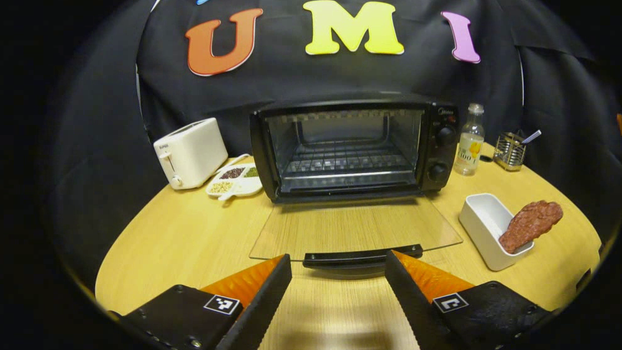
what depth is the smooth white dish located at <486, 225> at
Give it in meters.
Its depth is about 0.174 m.

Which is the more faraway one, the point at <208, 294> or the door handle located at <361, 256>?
I think the door handle located at <361, 256>.

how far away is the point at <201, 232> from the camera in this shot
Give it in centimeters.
The point at <201, 232> sits about 30.7 cm away.

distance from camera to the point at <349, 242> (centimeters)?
It's about 25.6 cm away.

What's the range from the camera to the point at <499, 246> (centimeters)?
Somewhere near 14.1 cm.

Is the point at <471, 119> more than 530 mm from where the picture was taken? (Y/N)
N.

